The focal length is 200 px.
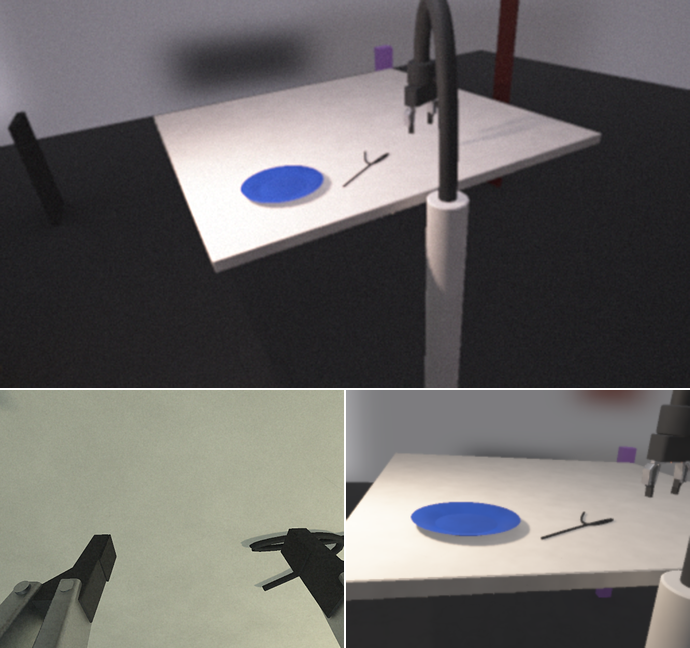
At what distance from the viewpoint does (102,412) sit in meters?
0.126

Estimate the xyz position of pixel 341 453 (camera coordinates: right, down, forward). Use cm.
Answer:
(12.1, -4.7, 14.2)

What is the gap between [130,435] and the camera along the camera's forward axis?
134 mm

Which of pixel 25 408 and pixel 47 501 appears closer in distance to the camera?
pixel 25 408

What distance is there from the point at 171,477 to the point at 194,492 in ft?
0.074

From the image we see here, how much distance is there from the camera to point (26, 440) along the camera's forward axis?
0.135 m

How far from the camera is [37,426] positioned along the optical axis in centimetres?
13.0

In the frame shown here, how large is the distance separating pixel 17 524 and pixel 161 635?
23.8 cm

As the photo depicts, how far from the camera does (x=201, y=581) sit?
222 millimetres

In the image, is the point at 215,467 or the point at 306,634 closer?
the point at 215,467

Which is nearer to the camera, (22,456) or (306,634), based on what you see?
(22,456)

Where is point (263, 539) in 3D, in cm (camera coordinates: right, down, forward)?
(8.6, 2.0, 18.5)

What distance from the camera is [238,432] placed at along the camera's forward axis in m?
0.133

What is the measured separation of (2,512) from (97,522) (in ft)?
0.262

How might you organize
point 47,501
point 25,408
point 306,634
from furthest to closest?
point 306,634
point 47,501
point 25,408

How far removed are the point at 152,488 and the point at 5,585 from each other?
0.212 m

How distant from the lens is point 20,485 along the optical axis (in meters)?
0.154

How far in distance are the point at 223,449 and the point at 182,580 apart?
0.145 metres

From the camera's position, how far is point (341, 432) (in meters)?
0.134

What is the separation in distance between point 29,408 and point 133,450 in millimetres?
68

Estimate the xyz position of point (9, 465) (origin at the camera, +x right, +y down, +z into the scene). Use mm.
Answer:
(-120, -40, 145)

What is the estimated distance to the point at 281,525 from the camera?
0.584ft

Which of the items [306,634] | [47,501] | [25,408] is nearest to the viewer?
[25,408]
